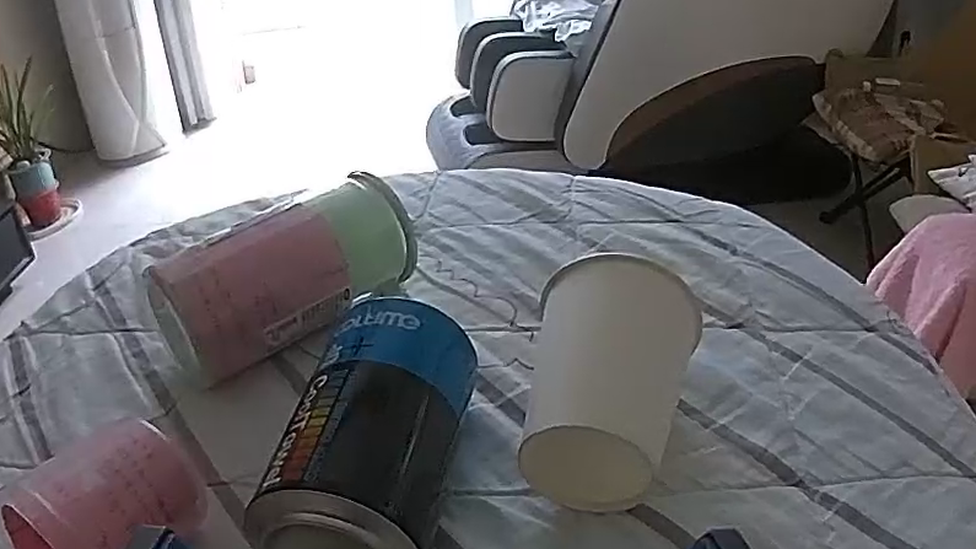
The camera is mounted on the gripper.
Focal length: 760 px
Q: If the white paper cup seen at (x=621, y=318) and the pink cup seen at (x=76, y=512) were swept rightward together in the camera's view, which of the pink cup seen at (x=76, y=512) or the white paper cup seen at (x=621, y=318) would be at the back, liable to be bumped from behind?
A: The pink cup
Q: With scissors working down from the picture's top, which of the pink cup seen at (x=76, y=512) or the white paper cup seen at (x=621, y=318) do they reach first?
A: The white paper cup
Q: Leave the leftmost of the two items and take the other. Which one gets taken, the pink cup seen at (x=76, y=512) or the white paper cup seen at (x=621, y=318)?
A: The white paper cup
